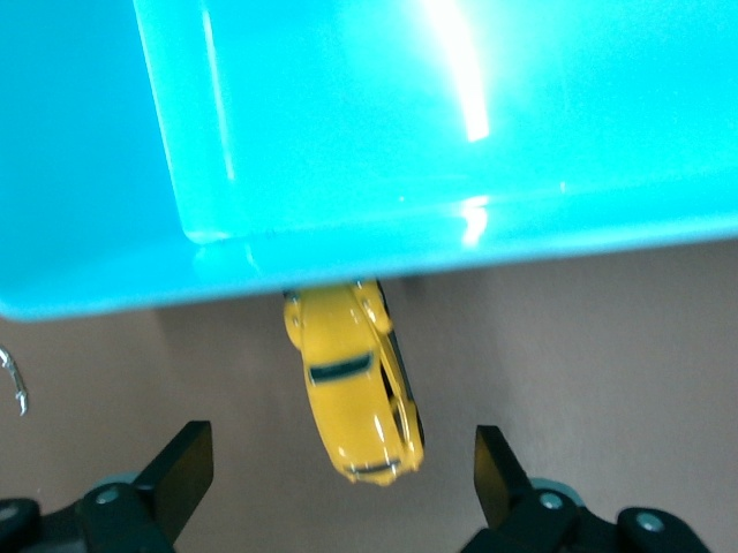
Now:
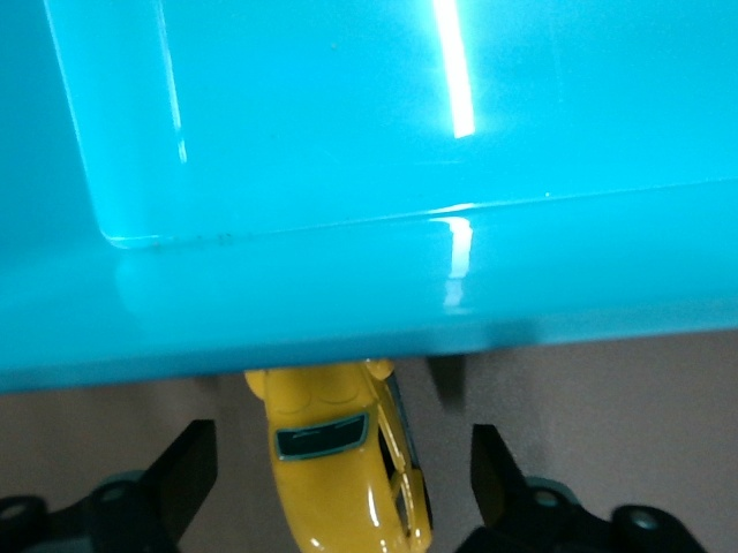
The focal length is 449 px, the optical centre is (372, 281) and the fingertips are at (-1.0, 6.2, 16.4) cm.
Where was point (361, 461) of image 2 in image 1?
[369, 387]
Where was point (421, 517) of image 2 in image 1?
[414, 434]
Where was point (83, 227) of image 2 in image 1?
[174, 228]
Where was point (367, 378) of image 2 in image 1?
[372, 329]
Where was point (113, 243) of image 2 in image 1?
[191, 239]
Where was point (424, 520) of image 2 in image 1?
[417, 437]
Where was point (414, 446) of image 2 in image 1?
[409, 384]
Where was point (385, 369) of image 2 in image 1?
[386, 324]
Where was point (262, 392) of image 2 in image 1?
[298, 341]
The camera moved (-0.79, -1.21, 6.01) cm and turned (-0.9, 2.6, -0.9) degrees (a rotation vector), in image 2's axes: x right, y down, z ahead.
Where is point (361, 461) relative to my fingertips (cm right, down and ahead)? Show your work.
Match in image 1: (369, 387)
Lens distortion: small
Corrected for the turn = (369, 387) rotated by (0.9, -2.6, 0.9) degrees = (347, 380)
Disparity in y = 380 - 461 = -81 px
Pixels from centre = 380 - 281 = 99 px
Depth = (focal length · move down - pixels from centre · move ahead) / disparity = (449 · (-1.21) - 99 · 6.01) / (-81) = (-543.29 - 594.99) / (-81) = -1138.28 / (-81) = 14.1 cm
Right of the camera = (x - centre x) · depth / focal length = (361 - 372) · 14.1 / 449 = -0.3 cm
Down from the camera = (y - centre y) · depth / focal length = (461 - 281) · 14.1 / 449 = 5.7 cm
From the fingertips = (right, down, depth) - fingertips = (-0.3, 5.7, 14.1) - (-1.0, 6.2, 16.4) = (0.7, -0.5, -2.3) cm
Would the fingertips close on that exact spot? yes
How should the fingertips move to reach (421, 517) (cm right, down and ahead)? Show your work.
Match in image 1: (414, 434)
Lens distortion: small
Corrected for the turn = (414, 434) rotated by (0.9, -2.6, 0.9) degrees = (391, 426)
Disparity in y = 426 - 517 = -91 px
Pixels from centre = 426 - 281 = 145 px
Depth = (focal length · move down - pixels from centre · move ahead) / disparity = (449 · (-1.21) - 145 · 6.01) / (-91) = (-543.29 - 871.45) / (-91) = -1414.74 / (-91) = 15.5 cm
Right of the camera ≈ 1.7 cm
Down from the camera ≈ 8.3 cm
From the fingertips = (right, down, depth) - fingertips = (1.7, 8.3, 15.5) - (-1.0, 6.2, 16.4) = (2.7, 2.1, -0.9) cm
Would the fingertips close on that exact spot? no
